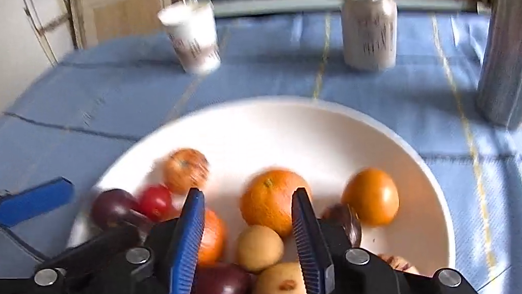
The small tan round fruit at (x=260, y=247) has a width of 27 mm.
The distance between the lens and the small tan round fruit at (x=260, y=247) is 170 mm.
